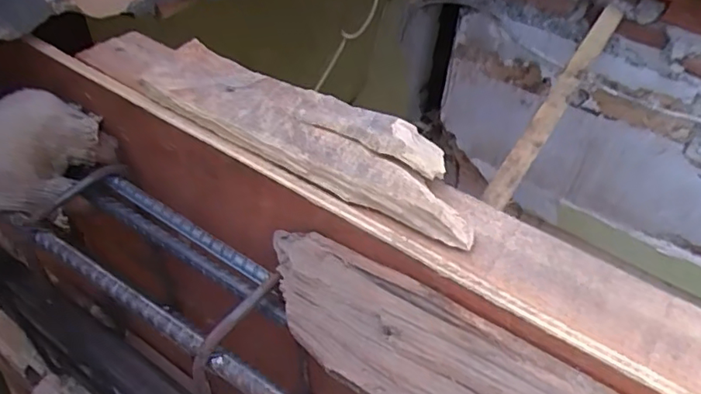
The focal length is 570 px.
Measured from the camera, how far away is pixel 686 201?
1.26 metres

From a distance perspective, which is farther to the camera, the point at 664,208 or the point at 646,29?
the point at 664,208

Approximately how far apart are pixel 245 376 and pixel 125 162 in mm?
214

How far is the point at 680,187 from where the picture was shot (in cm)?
125.9

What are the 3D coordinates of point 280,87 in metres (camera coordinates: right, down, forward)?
(-0.048, -0.074, 0.388)

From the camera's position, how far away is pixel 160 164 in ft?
1.45

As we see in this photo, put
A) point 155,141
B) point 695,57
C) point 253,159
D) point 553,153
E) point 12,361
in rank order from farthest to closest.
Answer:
point 553,153
point 695,57
point 12,361
point 155,141
point 253,159

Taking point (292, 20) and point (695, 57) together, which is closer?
point (292, 20)

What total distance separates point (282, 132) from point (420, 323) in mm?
146

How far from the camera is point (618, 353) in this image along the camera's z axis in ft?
0.95

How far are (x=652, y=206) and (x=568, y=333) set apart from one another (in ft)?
3.91

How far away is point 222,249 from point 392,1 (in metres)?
1.08

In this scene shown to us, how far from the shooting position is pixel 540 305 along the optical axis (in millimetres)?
309

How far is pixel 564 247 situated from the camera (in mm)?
340

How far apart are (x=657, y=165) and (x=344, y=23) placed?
75.0 centimetres

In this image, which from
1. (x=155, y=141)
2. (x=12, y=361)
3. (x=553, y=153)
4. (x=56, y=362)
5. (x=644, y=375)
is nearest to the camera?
(x=644, y=375)

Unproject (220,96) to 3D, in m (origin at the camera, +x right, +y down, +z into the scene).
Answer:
(-0.088, -0.068, 0.386)

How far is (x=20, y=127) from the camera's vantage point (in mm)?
407

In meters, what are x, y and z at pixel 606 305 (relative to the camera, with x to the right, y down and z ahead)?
(0.139, 0.059, 0.310)

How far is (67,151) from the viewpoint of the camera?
42.3 cm

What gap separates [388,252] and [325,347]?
0.215 ft

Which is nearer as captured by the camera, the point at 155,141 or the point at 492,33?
the point at 155,141

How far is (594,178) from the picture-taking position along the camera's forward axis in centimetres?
141.0
